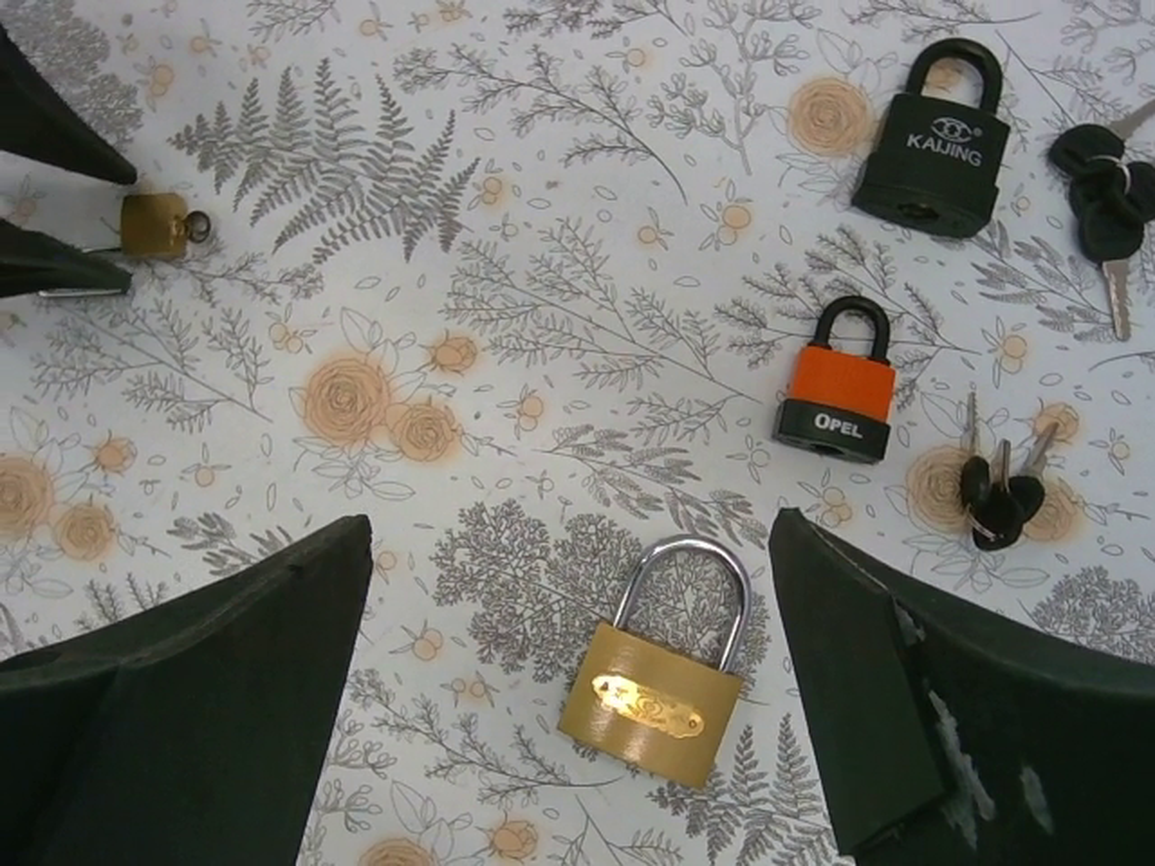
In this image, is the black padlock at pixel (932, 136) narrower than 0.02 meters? no
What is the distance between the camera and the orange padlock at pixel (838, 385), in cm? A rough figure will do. 30 centimeters
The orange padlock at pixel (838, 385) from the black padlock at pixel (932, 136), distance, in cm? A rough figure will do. 12 centimeters
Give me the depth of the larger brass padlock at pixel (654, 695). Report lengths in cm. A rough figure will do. 30 centimeters
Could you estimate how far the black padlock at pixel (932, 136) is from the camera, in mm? 302 millimeters
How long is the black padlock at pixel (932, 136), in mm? 90 millimeters
